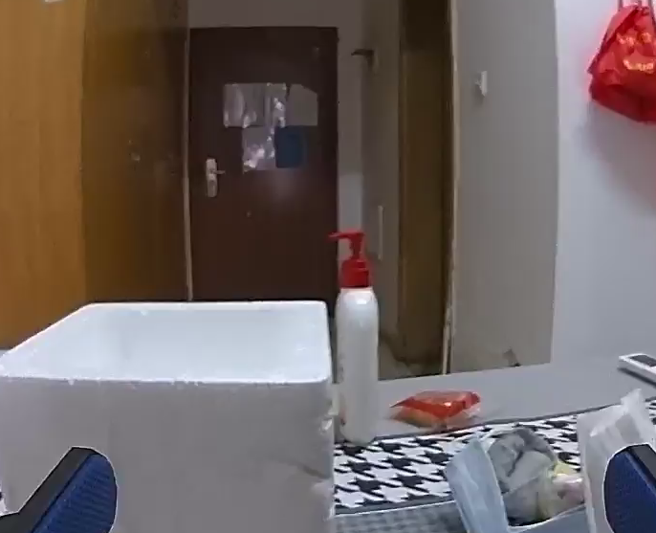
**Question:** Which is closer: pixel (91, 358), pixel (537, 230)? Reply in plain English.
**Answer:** It looks like pixel (91, 358) is nearer.

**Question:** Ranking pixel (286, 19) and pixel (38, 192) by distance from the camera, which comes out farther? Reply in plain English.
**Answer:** Pixel (286, 19) is farther.

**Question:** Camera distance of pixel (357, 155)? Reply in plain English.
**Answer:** Somewhere near 4.09 metres.

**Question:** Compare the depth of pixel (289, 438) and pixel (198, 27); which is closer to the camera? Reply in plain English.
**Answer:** Should be pixel (289, 438).

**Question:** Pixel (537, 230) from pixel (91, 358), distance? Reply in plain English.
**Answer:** 1.49 metres

